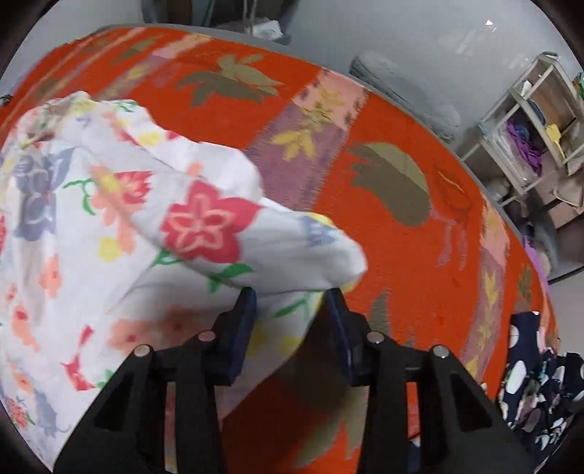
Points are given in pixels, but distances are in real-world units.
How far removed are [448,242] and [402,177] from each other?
0.076 metres

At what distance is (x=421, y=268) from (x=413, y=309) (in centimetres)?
3.5

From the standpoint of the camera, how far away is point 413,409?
4.37 inches

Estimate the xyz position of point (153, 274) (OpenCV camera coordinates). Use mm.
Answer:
(-75, 20, 103)

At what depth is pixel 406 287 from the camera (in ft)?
0.496

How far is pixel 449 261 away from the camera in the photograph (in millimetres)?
166

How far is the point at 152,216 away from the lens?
99mm

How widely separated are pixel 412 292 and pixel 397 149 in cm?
14.5

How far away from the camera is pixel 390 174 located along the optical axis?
0.187m

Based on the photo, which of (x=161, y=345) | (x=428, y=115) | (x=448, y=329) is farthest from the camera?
(x=428, y=115)

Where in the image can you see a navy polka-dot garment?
[537, 382]

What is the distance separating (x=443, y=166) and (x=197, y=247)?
264 mm

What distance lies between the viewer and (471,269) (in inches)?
6.59

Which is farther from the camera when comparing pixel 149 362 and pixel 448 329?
pixel 448 329

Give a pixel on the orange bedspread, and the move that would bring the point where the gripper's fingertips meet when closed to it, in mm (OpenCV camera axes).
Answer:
[419,263], offset (101, -16, 32)

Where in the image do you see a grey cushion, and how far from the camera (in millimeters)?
(405, 95), 410 millimeters

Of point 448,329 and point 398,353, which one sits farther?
point 448,329

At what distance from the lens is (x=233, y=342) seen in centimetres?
7.2

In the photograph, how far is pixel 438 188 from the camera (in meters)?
0.195

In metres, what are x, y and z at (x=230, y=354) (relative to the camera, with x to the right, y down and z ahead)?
(-0.022, 0.040, 0.068)
